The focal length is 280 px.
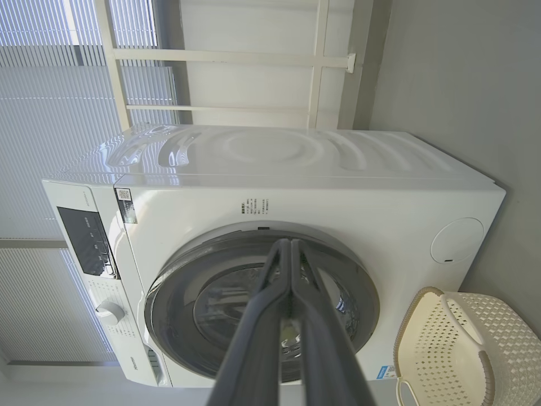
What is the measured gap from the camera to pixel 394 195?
0.441 metres

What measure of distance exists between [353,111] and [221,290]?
82.9cm

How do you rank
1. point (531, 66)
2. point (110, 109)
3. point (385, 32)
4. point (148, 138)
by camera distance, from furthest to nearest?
point (110, 109) → point (385, 32) → point (148, 138) → point (531, 66)

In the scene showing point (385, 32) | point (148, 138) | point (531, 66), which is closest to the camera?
point (531, 66)

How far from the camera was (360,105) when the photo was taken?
1019 mm

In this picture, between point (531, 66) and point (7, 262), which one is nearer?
point (531, 66)

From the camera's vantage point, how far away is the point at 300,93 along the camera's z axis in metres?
1.076

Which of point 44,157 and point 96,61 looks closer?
point 96,61

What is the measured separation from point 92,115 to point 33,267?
980 millimetres

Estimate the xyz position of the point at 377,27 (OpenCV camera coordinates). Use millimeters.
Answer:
(378, -617, 948)

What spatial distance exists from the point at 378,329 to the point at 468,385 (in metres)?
0.206

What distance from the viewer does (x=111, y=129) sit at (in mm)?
1190

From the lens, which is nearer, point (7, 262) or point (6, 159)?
point (6, 159)

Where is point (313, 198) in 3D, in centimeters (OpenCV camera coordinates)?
(6.9, -0.7, 44.0)

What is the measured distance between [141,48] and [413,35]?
3.061ft

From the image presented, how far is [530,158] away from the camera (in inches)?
16.64

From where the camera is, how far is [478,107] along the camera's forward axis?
53.7cm

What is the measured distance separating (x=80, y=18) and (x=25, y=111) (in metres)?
0.458

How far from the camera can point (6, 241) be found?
56.19 inches

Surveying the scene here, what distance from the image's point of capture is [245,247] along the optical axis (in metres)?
0.430

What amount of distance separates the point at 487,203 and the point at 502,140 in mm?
129

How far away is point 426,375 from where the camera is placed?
578 mm

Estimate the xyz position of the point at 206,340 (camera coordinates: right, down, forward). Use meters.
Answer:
(-0.136, 0.293, 0.597)
